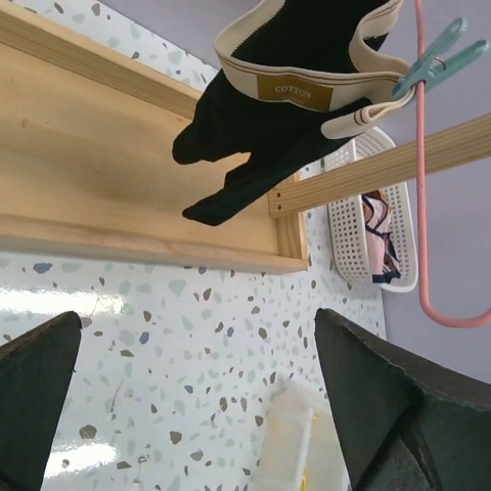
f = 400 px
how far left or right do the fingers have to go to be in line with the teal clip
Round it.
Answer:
right: 0.14 meters
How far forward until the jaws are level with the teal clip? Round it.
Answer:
0.16 meters
